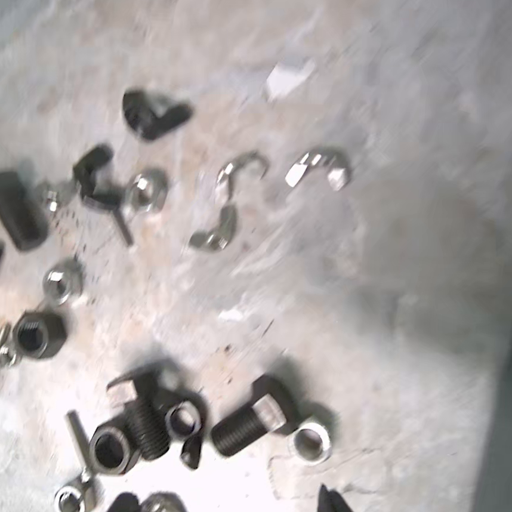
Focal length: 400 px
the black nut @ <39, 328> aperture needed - 3 centimeters
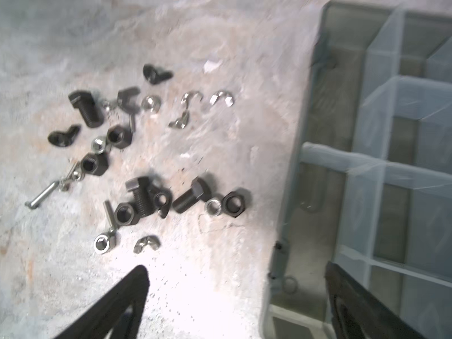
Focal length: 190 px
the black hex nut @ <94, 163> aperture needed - 3 centimeters
